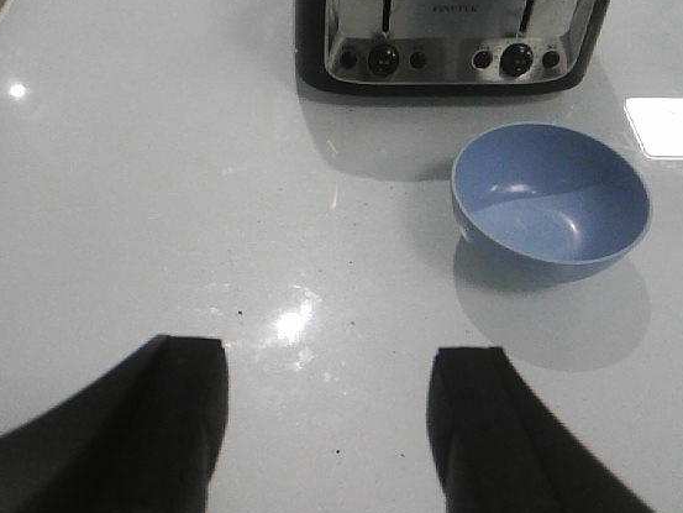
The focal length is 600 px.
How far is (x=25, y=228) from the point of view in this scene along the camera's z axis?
18.30 inches

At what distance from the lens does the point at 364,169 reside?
1.675ft

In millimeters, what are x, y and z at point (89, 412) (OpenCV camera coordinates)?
(-36, 22, 86)

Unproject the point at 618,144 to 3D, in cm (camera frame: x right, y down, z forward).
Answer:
(24.3, -9.9, 53.5)

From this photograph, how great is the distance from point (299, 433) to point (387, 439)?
0.05m

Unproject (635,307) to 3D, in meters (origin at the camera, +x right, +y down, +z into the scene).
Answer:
(0.206, 0.035, 0.431)

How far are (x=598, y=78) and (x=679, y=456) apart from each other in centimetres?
37.2

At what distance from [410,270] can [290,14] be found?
1.173ft

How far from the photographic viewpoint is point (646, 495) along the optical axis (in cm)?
35.4

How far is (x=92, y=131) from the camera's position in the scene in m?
0.53

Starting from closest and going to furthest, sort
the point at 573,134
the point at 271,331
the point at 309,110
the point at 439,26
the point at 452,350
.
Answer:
1. the point at 452,350
2. the point at 271,331
3. the point at 573,134
4. the point at 439,26
5. the point at 309,110

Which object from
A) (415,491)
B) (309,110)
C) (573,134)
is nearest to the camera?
(415,491)

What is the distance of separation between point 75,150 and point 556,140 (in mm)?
395

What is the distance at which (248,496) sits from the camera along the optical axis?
1.147 feet

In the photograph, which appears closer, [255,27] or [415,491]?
[415,491]

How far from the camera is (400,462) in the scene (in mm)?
362

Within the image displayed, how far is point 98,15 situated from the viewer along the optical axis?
25.45 inches

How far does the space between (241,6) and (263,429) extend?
480 mm

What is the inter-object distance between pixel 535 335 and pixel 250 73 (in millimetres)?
364

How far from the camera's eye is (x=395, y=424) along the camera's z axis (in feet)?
1.23

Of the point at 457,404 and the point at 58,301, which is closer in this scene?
the point at 457,404

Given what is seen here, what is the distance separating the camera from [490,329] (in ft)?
1.37

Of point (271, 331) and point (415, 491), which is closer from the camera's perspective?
point (415, 491)
